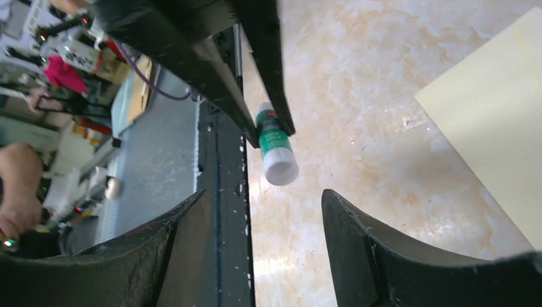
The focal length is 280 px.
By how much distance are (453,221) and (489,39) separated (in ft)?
0.534

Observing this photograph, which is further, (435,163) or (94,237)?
(94,237)

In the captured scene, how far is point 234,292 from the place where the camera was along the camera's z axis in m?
0.368

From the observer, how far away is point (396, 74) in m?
0.298

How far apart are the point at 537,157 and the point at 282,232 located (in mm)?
248

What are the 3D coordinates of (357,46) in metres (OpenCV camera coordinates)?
(0.105, -0.130, 0.343)

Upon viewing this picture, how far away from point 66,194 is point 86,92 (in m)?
2.362

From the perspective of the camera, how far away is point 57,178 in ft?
3.060

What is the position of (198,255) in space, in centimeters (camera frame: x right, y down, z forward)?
(-3.2, 4.5, 12.4)

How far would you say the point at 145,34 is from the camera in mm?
105

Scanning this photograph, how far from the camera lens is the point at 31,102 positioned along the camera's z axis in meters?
2.662

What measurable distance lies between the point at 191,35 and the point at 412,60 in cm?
24.6

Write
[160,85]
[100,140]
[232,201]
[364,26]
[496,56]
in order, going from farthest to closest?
1. [100,140]
2. [160,85]
3. [232,201]
4. [364,26]
5. [496,56]

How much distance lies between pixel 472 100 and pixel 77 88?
3.193 metres

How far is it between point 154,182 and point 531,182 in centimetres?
59.9

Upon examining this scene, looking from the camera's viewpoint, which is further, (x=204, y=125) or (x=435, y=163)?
(x=204, y=125)

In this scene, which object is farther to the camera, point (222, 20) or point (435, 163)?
point (435, 163)

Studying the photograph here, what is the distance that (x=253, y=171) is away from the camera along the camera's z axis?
1.349 feet

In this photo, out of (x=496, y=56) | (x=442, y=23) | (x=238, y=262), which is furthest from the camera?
(x=238, y=262)

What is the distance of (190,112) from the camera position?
0.585 meters

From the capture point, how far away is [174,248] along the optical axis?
91mm

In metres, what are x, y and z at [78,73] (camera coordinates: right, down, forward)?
(-1.830, -0.758, 2.696)

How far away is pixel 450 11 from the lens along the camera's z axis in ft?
0.905
